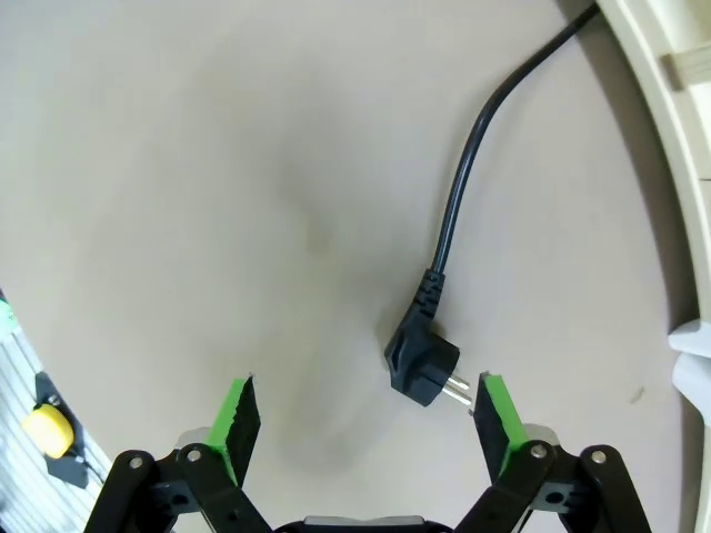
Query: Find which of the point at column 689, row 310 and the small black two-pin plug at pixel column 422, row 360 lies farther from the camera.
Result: The point at column 689, row 310.
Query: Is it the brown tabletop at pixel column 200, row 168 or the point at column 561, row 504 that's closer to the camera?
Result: The point at column 561, row 504.
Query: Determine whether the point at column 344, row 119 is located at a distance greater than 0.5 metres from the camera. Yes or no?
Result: No.
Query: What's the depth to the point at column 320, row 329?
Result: 0.216 metres.
